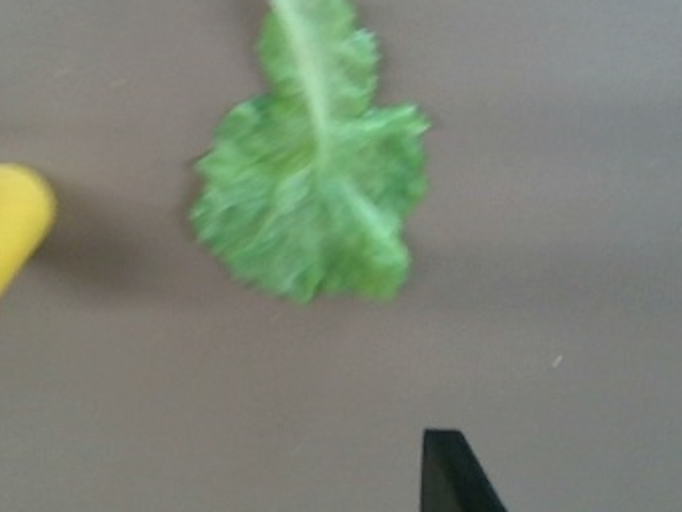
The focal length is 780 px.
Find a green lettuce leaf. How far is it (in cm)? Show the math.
Location: (311, 170)
Opposite edges: (277, 292), (365, 30)
Size in the image = sqrt((365 - 277)^2 + (292 - 30)^2) = 276 px
Actual size: about 13.9 cm
Distance = focal length * actual size / size in the image = 780 * 13.9 / 276 = 39.3 cm
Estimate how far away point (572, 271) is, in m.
0.411
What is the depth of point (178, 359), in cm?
42.2
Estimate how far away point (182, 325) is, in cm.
41.7
